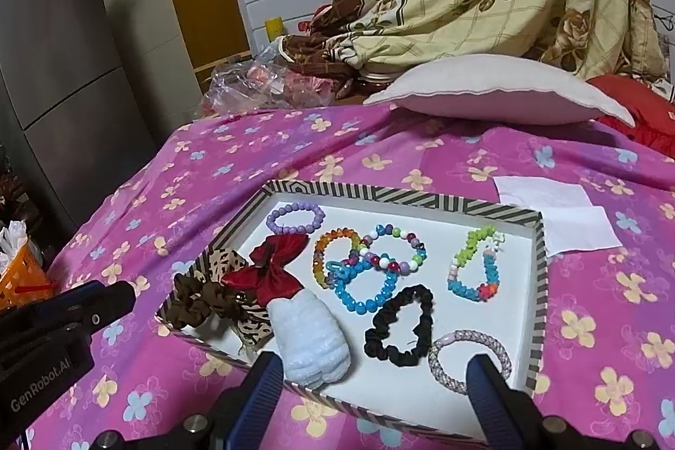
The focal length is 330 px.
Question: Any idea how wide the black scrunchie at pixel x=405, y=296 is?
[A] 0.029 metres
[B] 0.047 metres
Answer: [B]

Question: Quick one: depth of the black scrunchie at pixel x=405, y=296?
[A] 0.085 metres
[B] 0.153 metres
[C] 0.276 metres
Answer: [C]

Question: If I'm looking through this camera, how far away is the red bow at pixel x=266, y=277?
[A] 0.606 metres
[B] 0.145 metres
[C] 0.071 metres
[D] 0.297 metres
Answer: [D]

